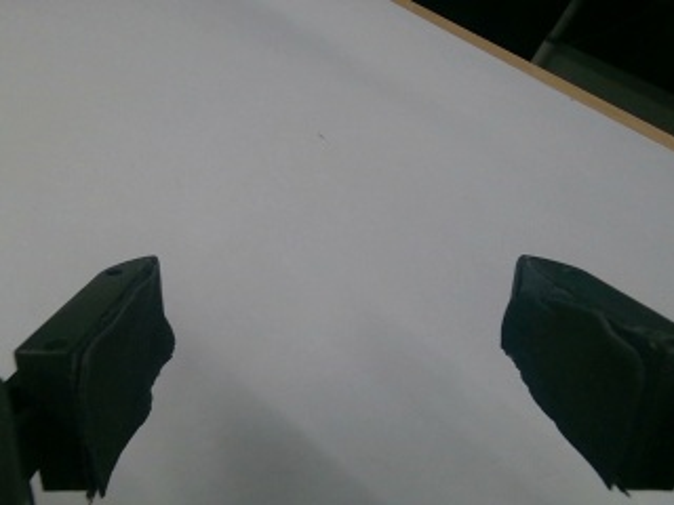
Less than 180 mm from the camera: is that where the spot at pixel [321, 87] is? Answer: no
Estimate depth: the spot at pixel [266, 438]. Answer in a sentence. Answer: The distance between the lens and the spot at pixel [266, 438] is 126 mm.
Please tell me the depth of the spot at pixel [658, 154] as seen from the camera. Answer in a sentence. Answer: Judging by eye, the spot at pixel [658, 154] is 343 mm from the camera.
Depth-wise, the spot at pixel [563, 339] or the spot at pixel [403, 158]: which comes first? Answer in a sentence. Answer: Of the spot at pixel [563, 339] and the spot at pixel [403, 158], the camera is closer to the spot at pixel [563, 339].
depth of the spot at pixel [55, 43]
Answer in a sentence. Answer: The distance between the lens and the spot at pixel [55, 43] is 222 mm.
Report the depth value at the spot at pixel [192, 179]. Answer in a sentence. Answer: The estimated depth of the spot at pixel [192, 179] from the camera is 186 mm.
